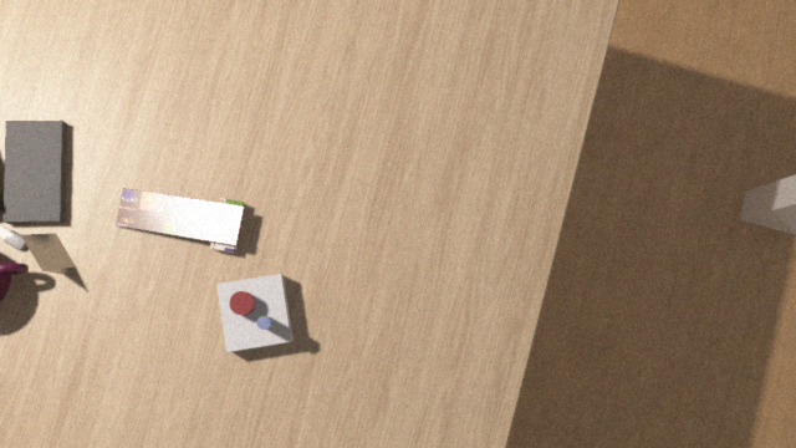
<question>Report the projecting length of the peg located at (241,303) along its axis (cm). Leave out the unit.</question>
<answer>3</answer>
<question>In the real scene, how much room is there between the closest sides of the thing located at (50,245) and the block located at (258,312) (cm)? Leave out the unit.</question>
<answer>19</answer>
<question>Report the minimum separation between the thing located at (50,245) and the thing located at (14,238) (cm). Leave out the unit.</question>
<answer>2</answer>
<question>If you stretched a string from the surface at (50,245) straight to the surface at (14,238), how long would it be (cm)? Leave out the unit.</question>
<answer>6</answer>
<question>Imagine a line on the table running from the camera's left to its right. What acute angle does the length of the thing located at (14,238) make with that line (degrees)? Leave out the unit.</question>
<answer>31</answer>
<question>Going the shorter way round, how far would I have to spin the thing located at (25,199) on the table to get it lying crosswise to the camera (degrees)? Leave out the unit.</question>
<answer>89</answer>
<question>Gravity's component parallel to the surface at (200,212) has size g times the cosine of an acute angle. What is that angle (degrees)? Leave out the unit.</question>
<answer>80</answer>
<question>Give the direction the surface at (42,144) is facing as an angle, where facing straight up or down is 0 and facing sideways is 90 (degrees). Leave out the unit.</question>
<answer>0</answer>
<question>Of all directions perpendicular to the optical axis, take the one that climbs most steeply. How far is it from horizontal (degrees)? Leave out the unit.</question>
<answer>7</answer>
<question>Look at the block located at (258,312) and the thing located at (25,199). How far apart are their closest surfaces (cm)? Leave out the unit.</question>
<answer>22</answer>
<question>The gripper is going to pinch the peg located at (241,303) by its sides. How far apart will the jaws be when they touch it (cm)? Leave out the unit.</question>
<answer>3</answer>
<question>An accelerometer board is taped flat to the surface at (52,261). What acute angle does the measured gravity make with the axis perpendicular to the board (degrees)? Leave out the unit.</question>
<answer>77</answer>
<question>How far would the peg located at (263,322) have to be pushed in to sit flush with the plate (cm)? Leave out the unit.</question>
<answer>6</answer>
